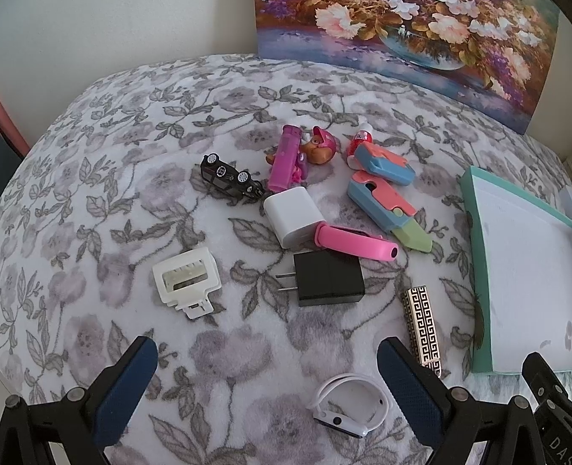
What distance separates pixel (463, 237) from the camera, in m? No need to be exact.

0.24 meters

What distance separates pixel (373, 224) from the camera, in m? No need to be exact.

0.24 meters

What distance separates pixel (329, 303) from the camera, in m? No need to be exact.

0.20 meters

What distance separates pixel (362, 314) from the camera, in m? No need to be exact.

0.20 meters

